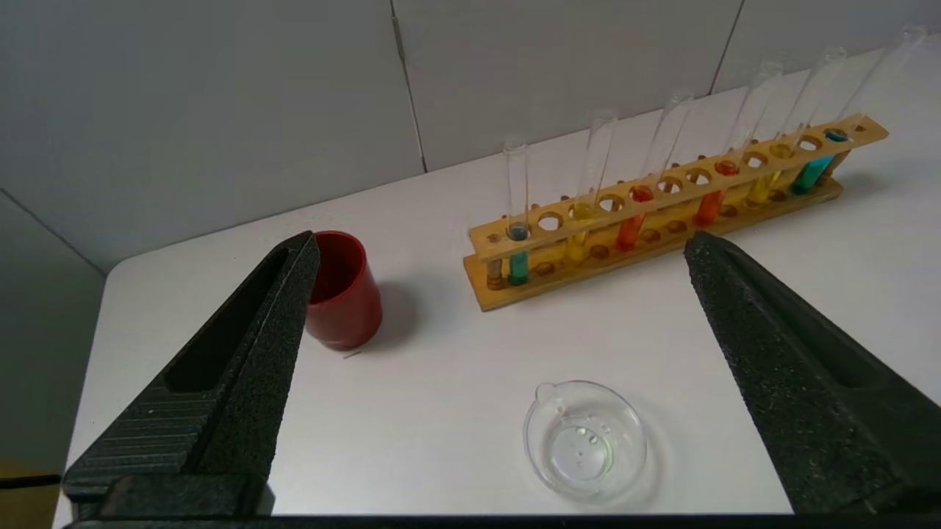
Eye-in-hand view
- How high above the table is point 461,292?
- about 0.000 m
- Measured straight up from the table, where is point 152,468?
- about 0.339 m
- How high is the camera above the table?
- about 0.401 m
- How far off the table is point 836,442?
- about 0.322 m
